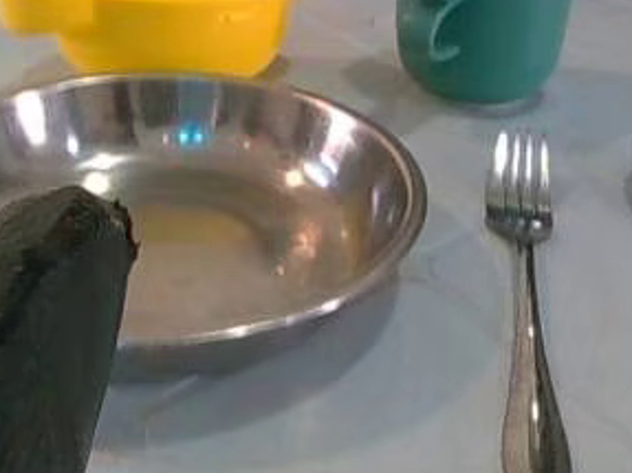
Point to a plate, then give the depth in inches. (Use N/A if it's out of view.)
<146, 192>, 12.1 inches

